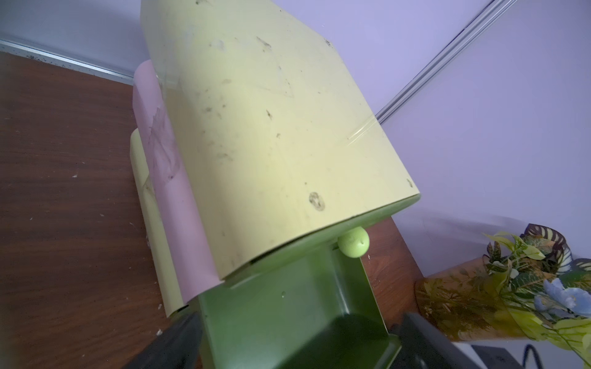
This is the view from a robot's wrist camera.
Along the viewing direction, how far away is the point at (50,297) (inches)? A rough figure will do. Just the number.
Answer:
7
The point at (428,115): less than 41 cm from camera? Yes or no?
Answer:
no
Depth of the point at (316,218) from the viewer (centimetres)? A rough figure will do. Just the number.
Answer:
10
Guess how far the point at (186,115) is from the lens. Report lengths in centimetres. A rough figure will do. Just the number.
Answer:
11
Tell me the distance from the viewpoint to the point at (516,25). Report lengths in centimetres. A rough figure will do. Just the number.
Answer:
50
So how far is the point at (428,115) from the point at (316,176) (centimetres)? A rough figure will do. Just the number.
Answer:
69
